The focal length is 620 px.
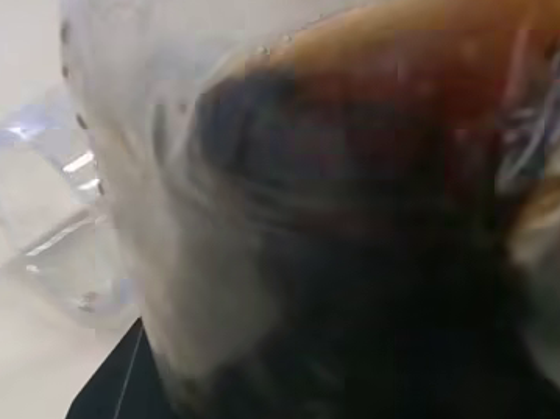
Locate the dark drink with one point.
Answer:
[389, 345]

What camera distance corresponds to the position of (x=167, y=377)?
0.073 meters

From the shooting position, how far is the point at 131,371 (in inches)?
2.82

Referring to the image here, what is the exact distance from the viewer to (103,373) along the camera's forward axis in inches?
2.88

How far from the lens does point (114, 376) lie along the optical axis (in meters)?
0.072
